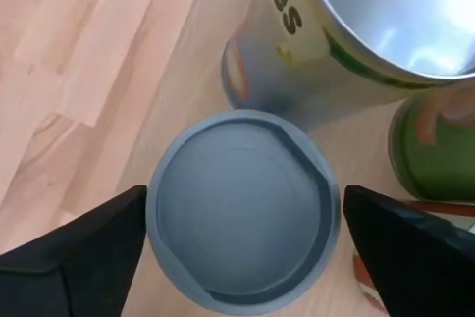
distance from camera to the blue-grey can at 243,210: 0.11 meters
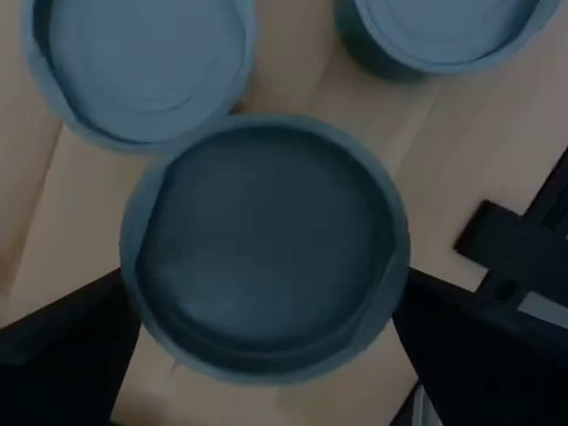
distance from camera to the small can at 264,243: 0.09 meters
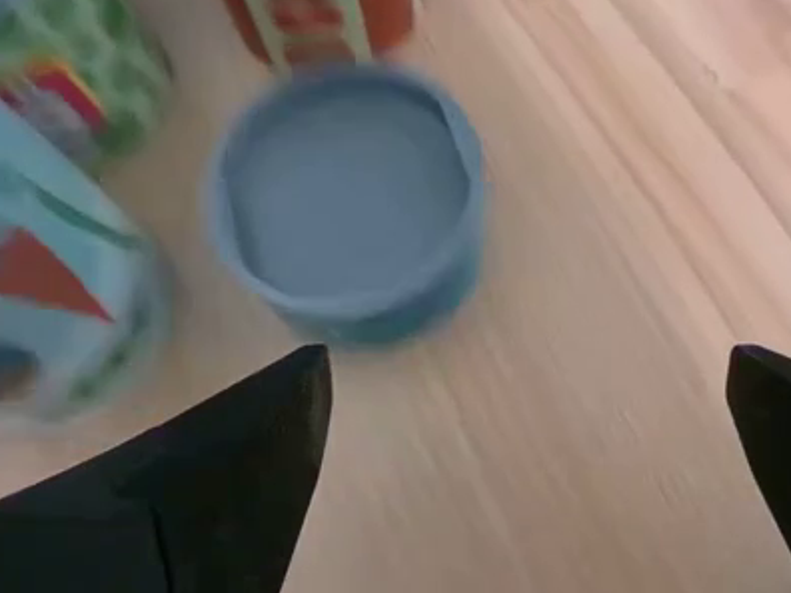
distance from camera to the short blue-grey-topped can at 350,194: 0.15 meters
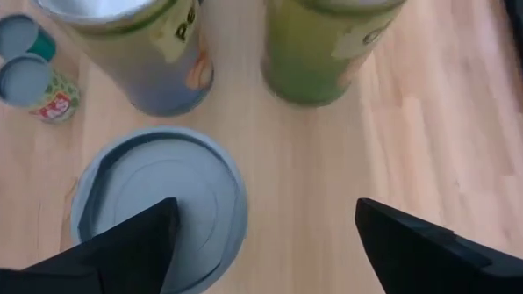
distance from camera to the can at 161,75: 0.15 meters
